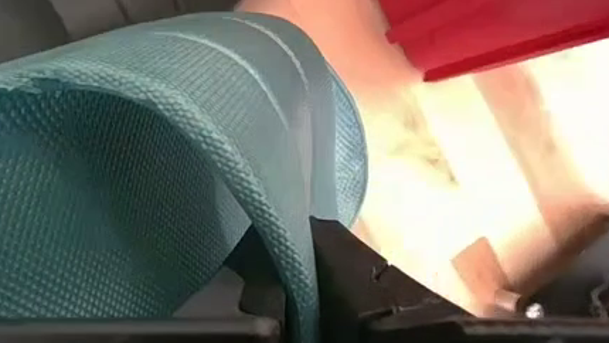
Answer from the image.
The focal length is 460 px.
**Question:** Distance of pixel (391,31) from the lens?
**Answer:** 0.273m

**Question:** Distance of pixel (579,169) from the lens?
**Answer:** 0.341m

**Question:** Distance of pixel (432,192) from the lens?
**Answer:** 0.298m

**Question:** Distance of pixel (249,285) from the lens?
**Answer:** 0.067m

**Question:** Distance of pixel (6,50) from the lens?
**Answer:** 0.185m

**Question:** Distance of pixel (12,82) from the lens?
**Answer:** 0.070m

